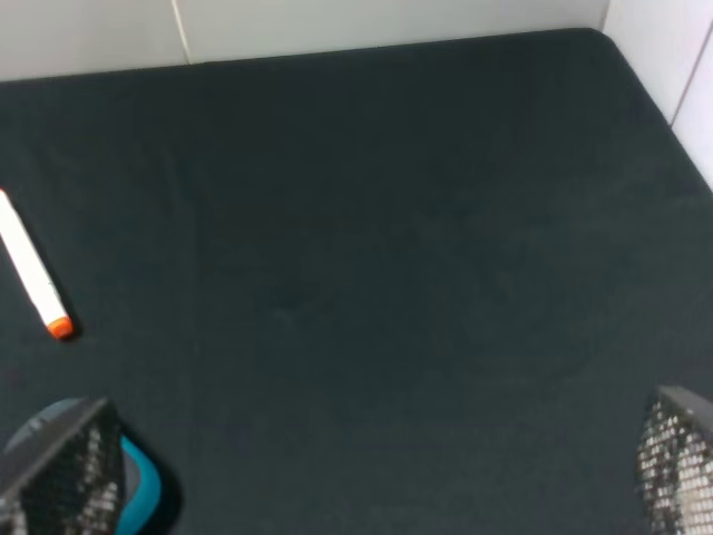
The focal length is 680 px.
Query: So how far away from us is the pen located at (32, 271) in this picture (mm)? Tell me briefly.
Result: Looks like 470 mm.
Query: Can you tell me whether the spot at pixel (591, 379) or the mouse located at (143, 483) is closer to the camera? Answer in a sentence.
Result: The closer one is the mouse located at (143, 483).
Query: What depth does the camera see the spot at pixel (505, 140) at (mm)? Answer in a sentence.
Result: Its depth is about 560 mm.
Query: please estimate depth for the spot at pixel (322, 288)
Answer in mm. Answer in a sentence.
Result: It's roughly 463 mm from the lens.
